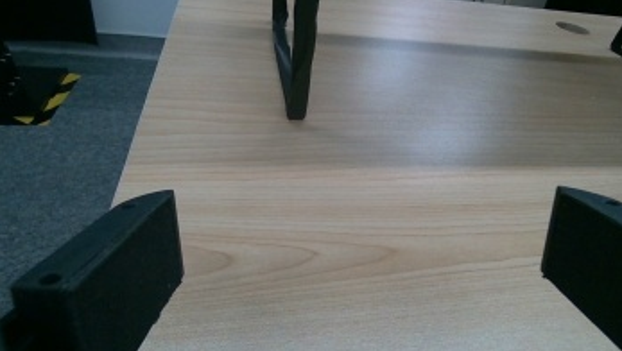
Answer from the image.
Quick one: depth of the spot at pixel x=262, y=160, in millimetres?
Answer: I'd estimate 232 millimetres.
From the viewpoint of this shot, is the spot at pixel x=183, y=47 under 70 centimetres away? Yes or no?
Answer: Yes.
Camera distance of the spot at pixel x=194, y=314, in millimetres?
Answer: I'd say 152 millimetres.
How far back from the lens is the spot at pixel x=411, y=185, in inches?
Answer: 9.1 inches, roughly.
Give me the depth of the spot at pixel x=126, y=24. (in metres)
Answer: The spot at pixel x=126, y=24 sits about 1.697 metres away.
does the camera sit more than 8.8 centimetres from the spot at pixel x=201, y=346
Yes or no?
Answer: Yes.
